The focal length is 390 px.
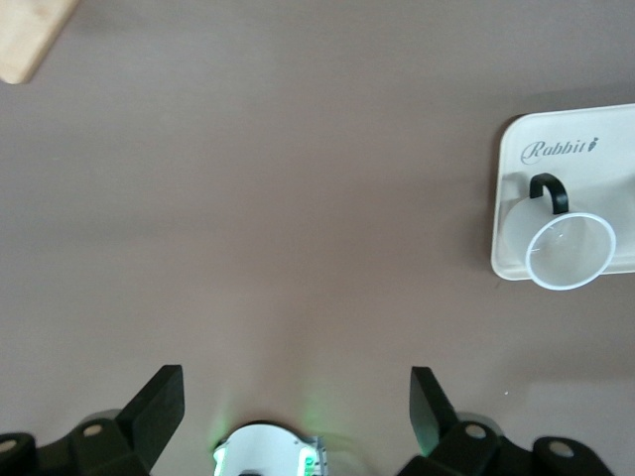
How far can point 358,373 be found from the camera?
0.62 m

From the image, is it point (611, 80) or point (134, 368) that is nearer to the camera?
point (611, 80)

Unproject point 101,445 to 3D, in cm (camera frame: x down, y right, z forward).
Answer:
(5.3, -5.7, 9.9)

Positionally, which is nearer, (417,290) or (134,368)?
(417,290)

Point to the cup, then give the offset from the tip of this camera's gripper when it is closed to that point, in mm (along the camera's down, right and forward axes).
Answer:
[569,250], offset (-52, 329, 325)

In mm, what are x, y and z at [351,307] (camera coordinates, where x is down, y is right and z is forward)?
(97, 46, 571)

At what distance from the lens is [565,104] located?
444mm

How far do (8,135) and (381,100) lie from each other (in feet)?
1.55

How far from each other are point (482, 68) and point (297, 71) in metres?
0.21

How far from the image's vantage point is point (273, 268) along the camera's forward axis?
21.65 inches

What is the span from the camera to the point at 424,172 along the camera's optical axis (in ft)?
1.59

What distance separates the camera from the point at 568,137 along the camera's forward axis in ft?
1.50

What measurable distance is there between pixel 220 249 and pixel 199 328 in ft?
0.48

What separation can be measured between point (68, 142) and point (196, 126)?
0.17 m

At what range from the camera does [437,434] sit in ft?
0.38

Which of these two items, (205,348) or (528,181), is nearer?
(528,181)

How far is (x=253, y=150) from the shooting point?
1.582ft

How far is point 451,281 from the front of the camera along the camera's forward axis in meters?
0.55

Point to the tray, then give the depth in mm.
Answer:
[510,189], 485 mm
